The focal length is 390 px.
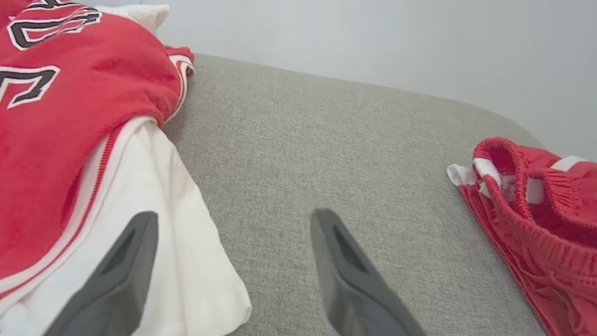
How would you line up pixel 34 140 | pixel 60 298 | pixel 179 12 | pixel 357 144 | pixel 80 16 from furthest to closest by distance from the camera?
1. pixel 179 12
2. pixel 357 144
3. pixel 80 16
4. pixel 34 140
5. pixel 60 298

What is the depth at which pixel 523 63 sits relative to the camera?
0.600 meters

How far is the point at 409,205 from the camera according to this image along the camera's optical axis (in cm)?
24.9

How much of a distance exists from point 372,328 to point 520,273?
0.594ft

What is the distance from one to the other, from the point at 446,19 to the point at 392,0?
79 mm

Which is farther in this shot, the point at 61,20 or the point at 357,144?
the point at 357,144

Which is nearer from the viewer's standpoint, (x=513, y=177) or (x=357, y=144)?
(x=513, y=177)

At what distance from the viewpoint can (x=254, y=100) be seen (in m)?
0.322

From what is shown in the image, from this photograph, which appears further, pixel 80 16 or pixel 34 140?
pixel 80 16

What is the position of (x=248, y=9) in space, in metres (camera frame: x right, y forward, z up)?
(-0.070, 0.554, 0.218)

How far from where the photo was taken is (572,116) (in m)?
0.640

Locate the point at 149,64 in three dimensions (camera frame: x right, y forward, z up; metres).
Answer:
(-0.082, 0.209, 0.057)

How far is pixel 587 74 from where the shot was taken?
60.8 centimetres

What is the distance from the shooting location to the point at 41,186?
0.462ft

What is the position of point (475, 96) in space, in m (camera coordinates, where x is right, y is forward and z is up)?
(0.261, 0.623, 0.104)

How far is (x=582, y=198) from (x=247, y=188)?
0.200 meters

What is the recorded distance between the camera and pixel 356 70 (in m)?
0.600

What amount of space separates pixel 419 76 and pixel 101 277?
59.2cm

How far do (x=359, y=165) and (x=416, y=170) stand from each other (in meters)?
0.044

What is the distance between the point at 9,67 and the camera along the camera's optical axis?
0.175m

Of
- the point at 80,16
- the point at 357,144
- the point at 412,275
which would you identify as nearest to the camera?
the point at 412,275

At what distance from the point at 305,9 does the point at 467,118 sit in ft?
0.888

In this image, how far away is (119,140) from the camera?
0.515ft
